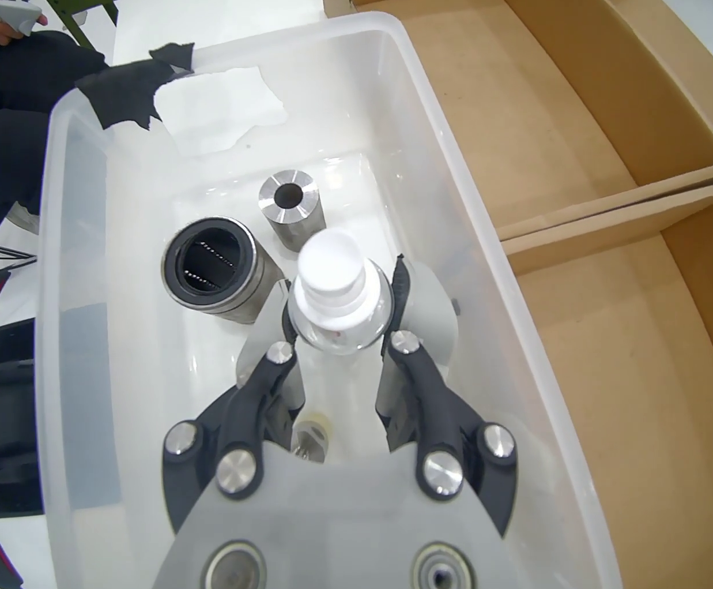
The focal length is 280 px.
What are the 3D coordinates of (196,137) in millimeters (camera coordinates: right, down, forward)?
(-111, -108, 178)

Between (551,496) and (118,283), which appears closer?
(551,496)

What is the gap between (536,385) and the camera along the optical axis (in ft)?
0.329

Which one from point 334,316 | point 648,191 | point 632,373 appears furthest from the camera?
point 632,373

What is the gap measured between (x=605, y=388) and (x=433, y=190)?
0.186 meters

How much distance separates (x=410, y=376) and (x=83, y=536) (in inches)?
5.69

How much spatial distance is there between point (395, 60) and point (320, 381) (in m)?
0.202

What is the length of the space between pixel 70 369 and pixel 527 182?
0.313 meters

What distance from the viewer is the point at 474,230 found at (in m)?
0.113

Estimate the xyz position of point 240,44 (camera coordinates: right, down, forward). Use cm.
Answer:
(-6.4, -13.7, 13.7)

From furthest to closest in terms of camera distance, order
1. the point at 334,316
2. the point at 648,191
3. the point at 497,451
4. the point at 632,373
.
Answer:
the point at 632,373 > the point at 648,191 > the point at 334,316 > the point at 497,451

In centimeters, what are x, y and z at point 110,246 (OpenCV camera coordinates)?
(-15.0, -2.9, 15.9)

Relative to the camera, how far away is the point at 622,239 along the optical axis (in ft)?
0.607

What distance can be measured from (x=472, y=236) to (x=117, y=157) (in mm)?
224

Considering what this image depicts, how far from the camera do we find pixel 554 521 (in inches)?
4.10

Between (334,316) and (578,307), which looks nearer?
(334,316)

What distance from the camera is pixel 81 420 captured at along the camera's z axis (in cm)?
11.4

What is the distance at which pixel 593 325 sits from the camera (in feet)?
0.640

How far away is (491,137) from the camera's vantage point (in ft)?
0.751

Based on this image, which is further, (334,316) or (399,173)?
(399,173)

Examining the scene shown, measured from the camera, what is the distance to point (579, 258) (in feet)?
0.672

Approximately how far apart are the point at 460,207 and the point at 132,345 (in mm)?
209

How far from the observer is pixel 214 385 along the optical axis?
0.192 metres
